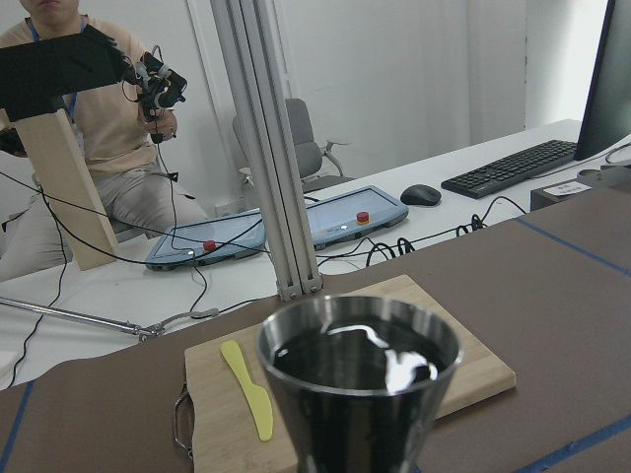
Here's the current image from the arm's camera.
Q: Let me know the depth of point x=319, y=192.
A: Approx. 1.362 m.
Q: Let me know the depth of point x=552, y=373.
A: Approx. 0.480 m.
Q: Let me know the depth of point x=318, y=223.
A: Approx. 1.134 m.
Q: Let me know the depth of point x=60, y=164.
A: Approx. 1.102 m.
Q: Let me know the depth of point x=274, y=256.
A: Approx. 0.657 m.
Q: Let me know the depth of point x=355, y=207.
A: Approx. 1.182 m.
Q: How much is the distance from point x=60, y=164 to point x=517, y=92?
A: Approx. 2.087 m.
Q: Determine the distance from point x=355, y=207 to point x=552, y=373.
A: Approx. 0.751 m.
